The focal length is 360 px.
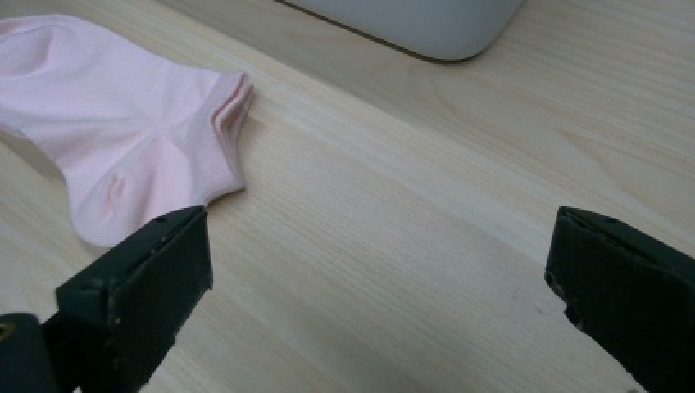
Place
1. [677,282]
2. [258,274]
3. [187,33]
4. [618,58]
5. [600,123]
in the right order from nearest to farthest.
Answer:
1. [677,282]
2. [258,274]
3. [600,123]
4. [618,58]
5. [187,33]

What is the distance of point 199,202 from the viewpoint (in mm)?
153

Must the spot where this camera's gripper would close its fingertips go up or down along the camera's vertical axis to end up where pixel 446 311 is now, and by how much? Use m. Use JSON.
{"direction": "down", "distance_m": 0.037}

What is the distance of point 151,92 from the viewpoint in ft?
0.611

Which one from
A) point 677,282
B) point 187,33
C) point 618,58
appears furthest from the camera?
point 187,33

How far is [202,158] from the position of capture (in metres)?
0.157

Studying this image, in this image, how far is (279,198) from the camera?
160 millimetres

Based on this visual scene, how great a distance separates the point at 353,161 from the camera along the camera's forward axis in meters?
0.169

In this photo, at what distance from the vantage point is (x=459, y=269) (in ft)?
0.468

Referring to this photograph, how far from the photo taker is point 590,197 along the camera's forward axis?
0.511ft

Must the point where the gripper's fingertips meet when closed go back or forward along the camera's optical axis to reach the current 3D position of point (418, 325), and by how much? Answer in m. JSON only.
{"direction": "forward", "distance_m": 0.021}

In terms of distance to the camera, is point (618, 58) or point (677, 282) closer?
point (677, 282)

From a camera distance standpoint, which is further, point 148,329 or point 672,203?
point 672,203

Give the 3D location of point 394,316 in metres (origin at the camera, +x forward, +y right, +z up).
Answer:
(0.134, 0.018, -0.046)

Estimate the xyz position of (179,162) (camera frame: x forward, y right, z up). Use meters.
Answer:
(0.162, -0.076, 0.015)

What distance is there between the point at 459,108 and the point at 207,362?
160mm

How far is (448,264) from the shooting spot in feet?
0.471

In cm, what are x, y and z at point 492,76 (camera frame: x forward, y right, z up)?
(19.2, 7.9, 6.5)

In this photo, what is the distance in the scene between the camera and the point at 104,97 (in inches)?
7.24

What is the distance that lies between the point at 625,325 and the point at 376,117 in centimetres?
13.5

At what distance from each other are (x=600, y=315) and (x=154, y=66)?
223 mm

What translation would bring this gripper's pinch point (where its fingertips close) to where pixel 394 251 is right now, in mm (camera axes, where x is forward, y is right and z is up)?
(34, 11, -16)

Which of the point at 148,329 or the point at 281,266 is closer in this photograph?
the point at 148,329

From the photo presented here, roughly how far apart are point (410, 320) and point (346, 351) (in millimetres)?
26

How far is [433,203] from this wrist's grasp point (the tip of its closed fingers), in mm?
53

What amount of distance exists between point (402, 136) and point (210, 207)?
0.314ft

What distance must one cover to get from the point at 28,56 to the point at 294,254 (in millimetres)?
199
